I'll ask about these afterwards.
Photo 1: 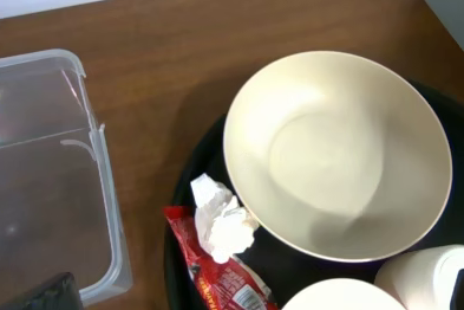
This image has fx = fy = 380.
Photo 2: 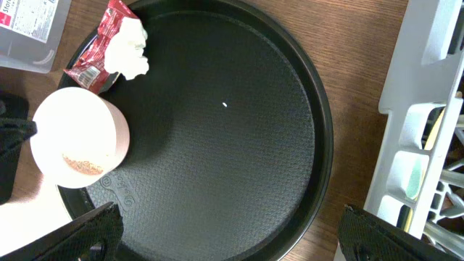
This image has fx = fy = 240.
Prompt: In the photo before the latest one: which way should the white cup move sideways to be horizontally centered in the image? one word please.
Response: left

